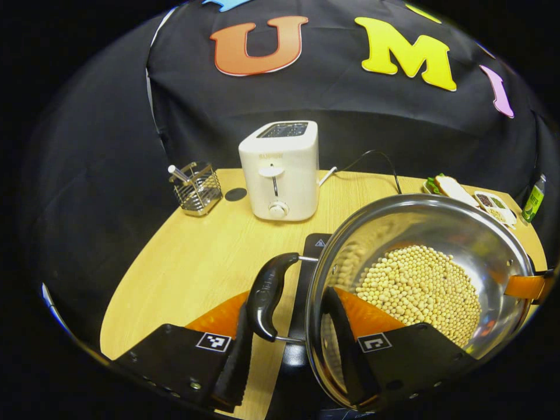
depth at the point at 237,130 (centimetres) = 49.3
distance from camera to the point at 259,104 (centimetres) = 43.7
nearest to cam (the point at 401,214|the point at 245,106) = point at 401,214
camera distance difference the point at 252,83 vs the point at 284,182 (centimetres) = 13.7
